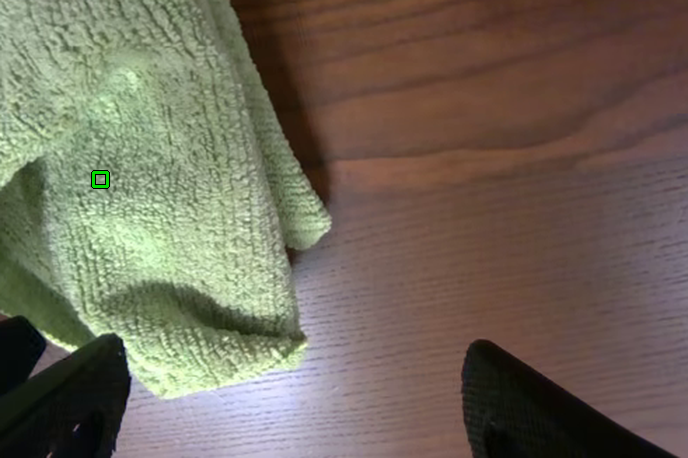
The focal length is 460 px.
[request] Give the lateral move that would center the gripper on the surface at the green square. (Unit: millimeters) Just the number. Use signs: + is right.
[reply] -63
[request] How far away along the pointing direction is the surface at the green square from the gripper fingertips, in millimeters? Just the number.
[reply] 67
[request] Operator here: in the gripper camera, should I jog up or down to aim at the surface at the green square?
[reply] up
